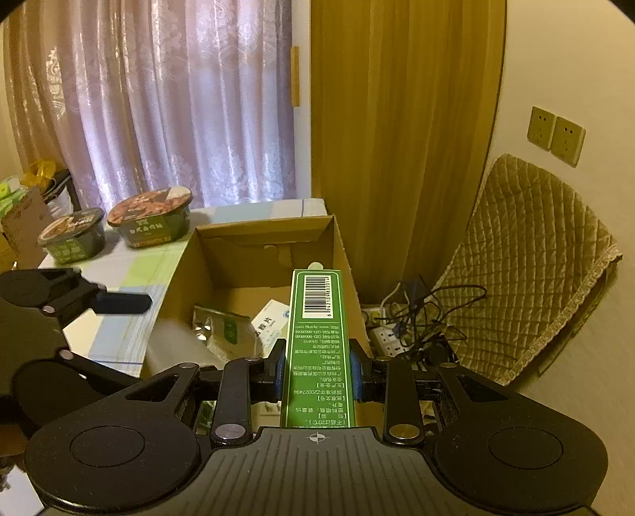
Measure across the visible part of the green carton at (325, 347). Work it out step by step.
True size ~ 2.6 cm
Endpoints: (286, 347), (349, 347)
Size in the image = 349 - 286 = 63 px
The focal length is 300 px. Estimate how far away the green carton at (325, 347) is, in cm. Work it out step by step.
Distance from the camera = focal length * true size / size in the image = 300 * 2.6 / 63 = 12.4 cm
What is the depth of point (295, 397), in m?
0.103
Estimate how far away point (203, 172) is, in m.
1.496
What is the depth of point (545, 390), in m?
0.518
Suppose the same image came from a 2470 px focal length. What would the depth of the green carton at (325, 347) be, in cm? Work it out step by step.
Distance from the camera = focal length * true size / size in the image = 2470 * 2.6 / 63 = 101.9 cm
